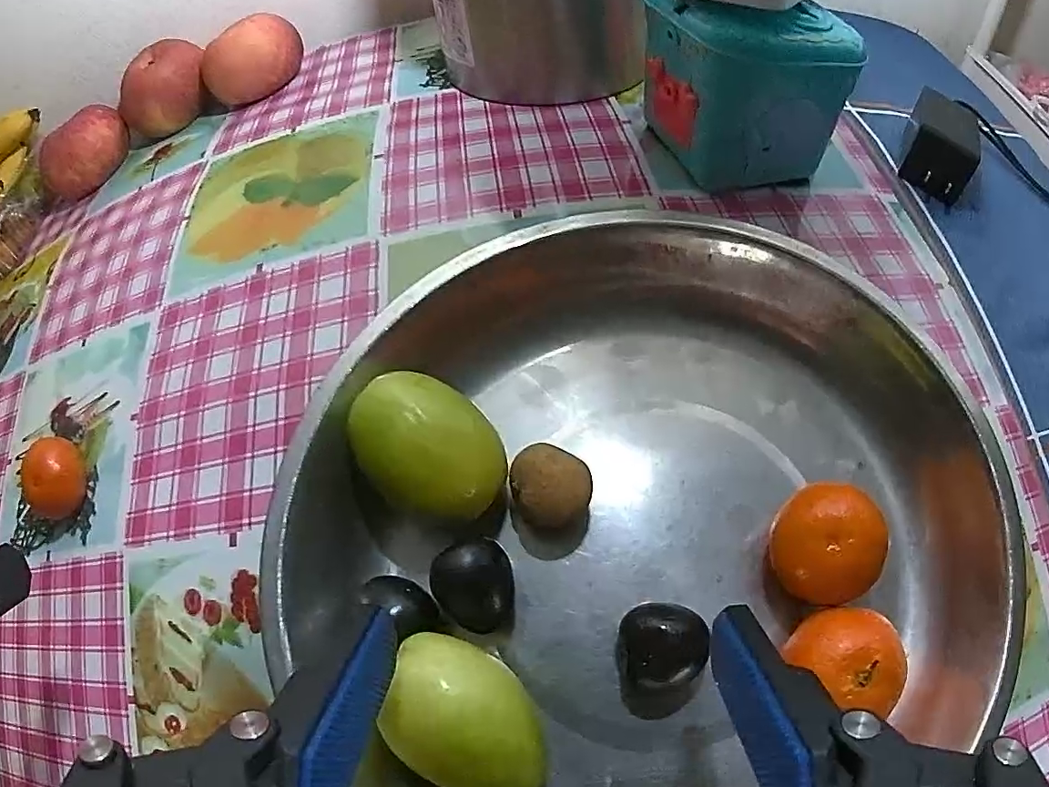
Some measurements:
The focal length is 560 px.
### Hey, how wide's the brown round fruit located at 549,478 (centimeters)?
2.4 centimeters

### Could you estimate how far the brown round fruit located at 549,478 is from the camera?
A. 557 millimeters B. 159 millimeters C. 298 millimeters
B

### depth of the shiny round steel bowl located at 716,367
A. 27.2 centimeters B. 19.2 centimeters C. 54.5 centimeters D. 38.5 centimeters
B

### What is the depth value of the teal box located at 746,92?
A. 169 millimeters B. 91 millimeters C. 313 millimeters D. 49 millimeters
A

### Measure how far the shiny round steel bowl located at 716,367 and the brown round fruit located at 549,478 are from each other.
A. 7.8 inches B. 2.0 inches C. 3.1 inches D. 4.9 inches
C

